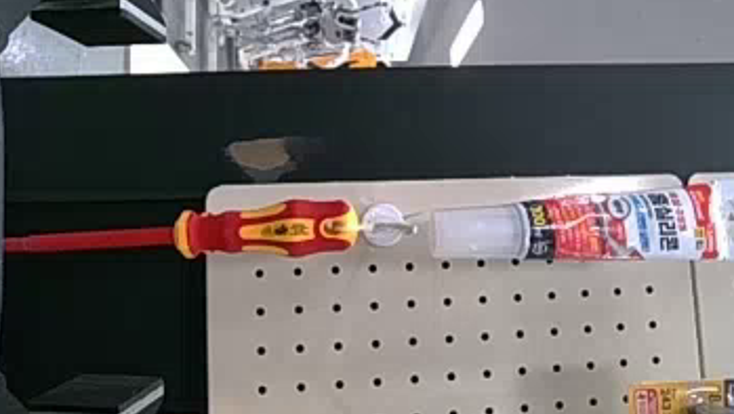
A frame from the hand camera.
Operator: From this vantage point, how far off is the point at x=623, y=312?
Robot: 37.8 centimetres
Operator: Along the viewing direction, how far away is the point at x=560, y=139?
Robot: 41.0 centimetres
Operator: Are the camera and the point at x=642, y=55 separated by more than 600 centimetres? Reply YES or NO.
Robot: NO
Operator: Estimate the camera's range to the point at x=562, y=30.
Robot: 266.9 centimetres
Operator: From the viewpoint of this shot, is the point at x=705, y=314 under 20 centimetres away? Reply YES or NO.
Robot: NO
